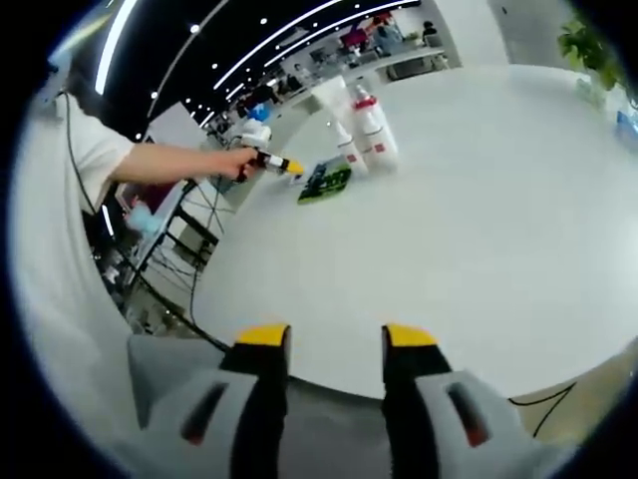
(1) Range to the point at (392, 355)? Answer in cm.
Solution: 7.8 cm.
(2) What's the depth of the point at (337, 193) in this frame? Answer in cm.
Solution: 38.8 cm.
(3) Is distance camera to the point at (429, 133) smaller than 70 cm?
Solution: Yes.
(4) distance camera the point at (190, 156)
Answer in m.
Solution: 0.362 m.
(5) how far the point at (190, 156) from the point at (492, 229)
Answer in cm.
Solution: 55.4 cm.
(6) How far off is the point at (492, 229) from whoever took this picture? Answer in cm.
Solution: 19.0 cm.
